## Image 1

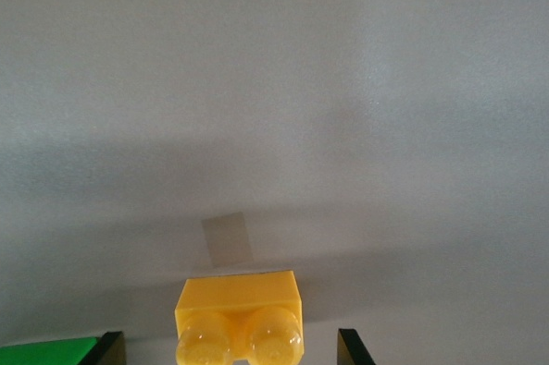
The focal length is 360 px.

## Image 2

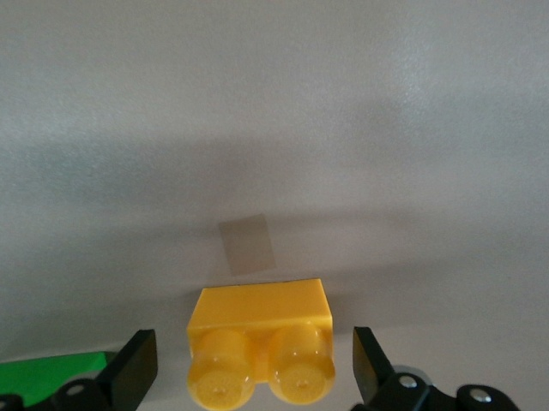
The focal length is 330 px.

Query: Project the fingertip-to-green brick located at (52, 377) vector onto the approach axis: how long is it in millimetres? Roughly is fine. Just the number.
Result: 7
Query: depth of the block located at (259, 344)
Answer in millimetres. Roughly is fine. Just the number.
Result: 149
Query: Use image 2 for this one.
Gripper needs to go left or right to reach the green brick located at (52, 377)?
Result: left
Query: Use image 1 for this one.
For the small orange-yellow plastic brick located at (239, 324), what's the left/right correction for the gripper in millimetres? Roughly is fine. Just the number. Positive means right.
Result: 2
